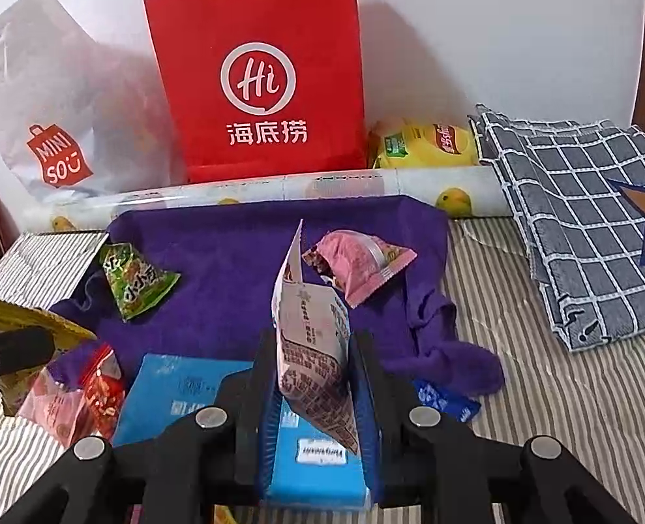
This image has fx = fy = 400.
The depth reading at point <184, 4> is 13.3 in.
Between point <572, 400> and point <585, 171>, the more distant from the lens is point <585, 171>.
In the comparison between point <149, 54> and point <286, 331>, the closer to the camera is point <286, 331>.
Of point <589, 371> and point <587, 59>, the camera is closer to point <589, 371>.
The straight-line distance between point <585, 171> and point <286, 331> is 17.8 in.
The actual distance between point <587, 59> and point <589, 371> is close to 18.1 in.
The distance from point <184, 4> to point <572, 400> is 20.2 in.
